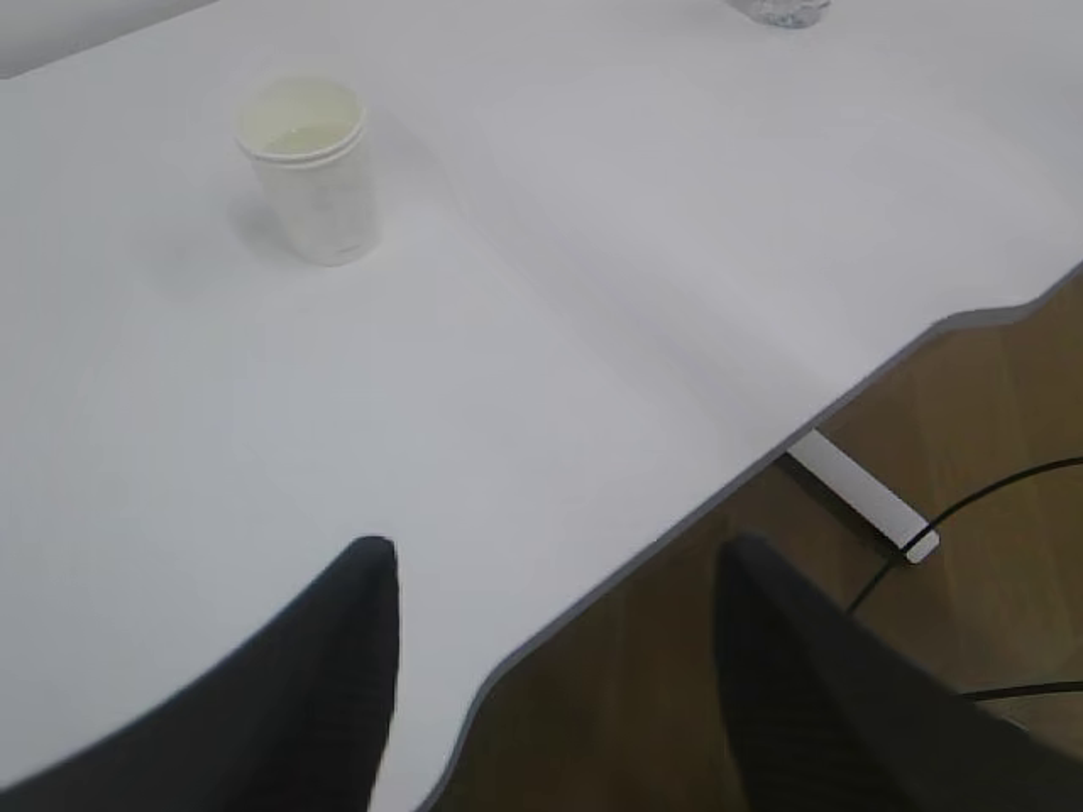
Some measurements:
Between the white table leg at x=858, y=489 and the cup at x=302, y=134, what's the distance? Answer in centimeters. 89.7 centimeters
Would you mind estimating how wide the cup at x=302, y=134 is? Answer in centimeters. Maybe 6.0 centimeters.
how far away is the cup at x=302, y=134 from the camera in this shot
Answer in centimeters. About 47.0 centimeters.
